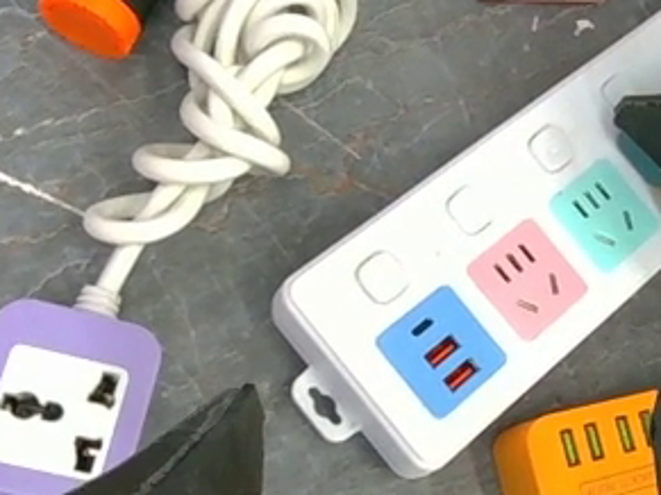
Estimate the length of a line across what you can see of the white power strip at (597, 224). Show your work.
Physical span ≈ 7.6 cm
Endpoints: (518, 115), (640, 284)
Span in the image = √((640 − 518)² + (284 − 115)²) = 208 px
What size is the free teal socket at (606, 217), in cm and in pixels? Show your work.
Physical span ≈ 3.4 cm
Endpoints: (574, 179), (634, 251)
Span in the image = √((634 − 574)² + (251 − 179)²) = 94 px
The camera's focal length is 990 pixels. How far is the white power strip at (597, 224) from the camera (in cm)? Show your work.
Distance = focal length × physical span ÷ span in the image = 990 × 7.6 ÷ 208 = 36.2 cm
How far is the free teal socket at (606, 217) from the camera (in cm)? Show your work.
Distance = focal length × physical span ÷ span in the image = 990 × 3.4 ÷ 94 = 35.8 cm
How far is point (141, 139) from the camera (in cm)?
34.3
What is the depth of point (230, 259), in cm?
34.2
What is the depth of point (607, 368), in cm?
37.8
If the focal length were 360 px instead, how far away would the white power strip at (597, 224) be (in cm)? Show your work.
Distance = focal length × physical span ÷ span in the image = 360 × 7.6 ÷ 208 = 13.2 cm
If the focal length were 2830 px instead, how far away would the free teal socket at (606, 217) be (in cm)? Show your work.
Distance = focal length × physical span ÷ span in the image = 2830 × 3.4 ÷ 94 = 102.4 cm
